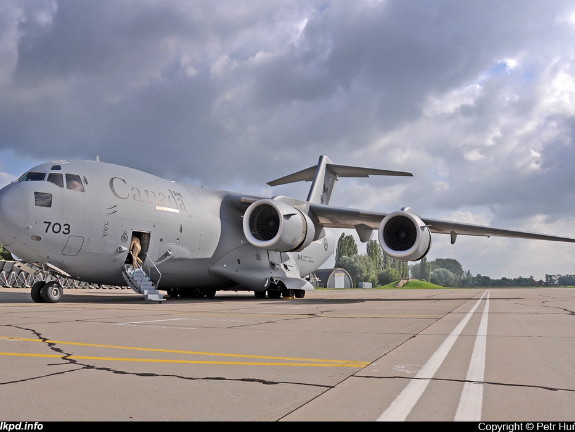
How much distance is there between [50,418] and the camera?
2.58 m

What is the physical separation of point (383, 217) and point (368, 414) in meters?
16.3

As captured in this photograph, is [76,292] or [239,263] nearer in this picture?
[239,263]

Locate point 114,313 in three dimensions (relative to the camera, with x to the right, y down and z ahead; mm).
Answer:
(-3700, 2089, 9901)

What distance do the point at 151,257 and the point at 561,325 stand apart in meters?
12.6

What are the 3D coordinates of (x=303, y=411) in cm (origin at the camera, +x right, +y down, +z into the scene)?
(9, 114, 270)

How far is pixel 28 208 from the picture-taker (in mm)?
13093

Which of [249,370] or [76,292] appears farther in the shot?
[76,292]

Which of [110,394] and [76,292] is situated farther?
[76,292]

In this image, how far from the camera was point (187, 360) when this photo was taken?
171 inches

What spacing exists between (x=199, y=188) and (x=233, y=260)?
3.30 metres

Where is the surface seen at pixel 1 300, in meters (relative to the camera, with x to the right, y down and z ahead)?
(-9.20, 2.71, 14.90)

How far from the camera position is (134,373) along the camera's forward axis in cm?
375

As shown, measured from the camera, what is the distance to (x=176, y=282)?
18.3 m

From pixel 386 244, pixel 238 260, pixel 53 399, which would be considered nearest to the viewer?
pixel 53 399

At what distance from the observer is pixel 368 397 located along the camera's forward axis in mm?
3013

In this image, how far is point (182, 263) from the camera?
1744 centimetres

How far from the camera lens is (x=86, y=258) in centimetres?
1451

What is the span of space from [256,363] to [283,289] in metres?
16.9

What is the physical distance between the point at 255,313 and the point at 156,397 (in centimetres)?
737

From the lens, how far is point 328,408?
109 inches

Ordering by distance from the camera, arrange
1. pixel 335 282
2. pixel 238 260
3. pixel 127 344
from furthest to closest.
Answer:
pixel 335 282, pixel 238 260, pixel 127 344

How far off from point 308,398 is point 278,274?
18.2 metres
